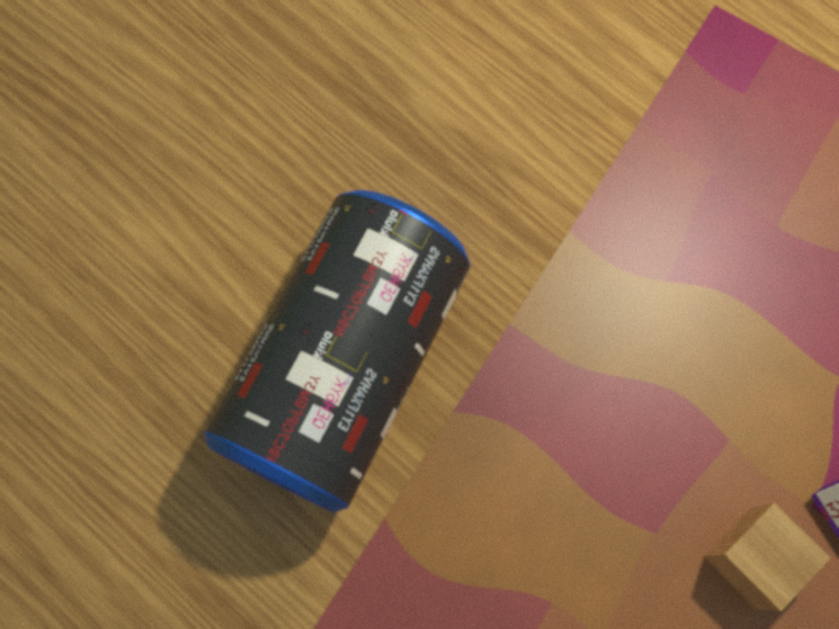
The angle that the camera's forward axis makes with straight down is 16 degrees.
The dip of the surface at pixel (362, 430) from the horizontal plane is 53 degrees.
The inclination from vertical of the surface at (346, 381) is 66 degrees.
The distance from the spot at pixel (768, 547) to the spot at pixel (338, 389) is 18.4 centimetres.
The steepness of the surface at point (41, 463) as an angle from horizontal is 0 degrees.
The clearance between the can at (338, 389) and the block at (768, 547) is 14.3 centimetres.
